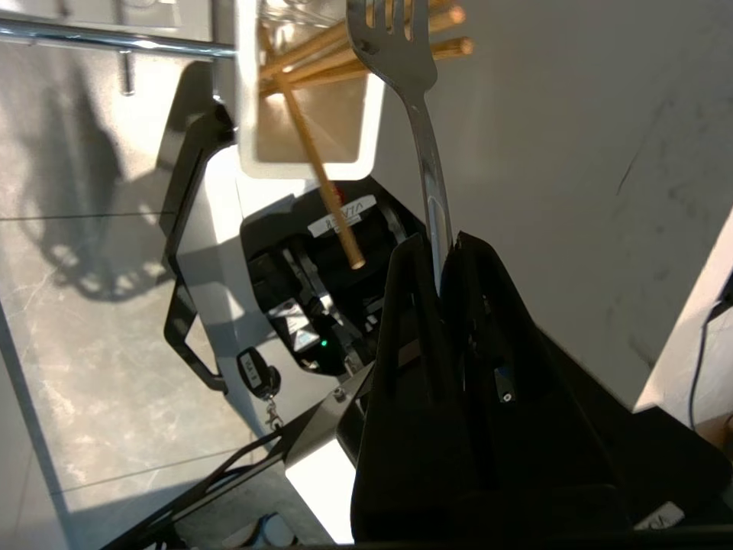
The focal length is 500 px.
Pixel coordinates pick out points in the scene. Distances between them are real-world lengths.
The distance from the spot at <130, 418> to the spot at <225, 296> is 528 millimetres.
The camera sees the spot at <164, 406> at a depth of 1077 millimetres.
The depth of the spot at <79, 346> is 949 millimetres.
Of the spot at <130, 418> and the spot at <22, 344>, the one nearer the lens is the spot at <22, 344>.
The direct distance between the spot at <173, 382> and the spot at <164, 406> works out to 64 millimetres.
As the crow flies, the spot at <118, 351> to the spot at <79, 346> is 65 millimetres.
